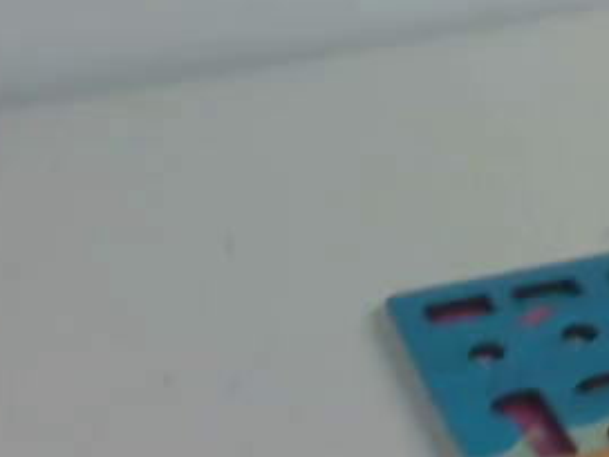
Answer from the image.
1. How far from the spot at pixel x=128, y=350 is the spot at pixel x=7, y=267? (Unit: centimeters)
roughly 10.0 centimetres
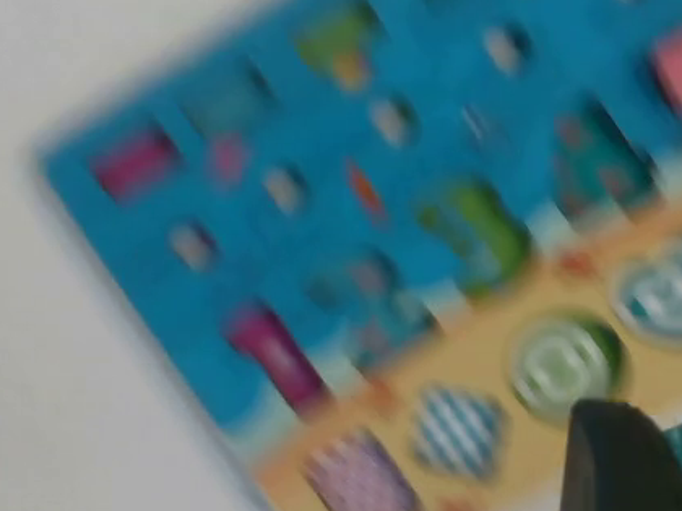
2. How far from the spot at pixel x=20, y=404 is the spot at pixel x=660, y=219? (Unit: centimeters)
roughly 20.4 centimetres
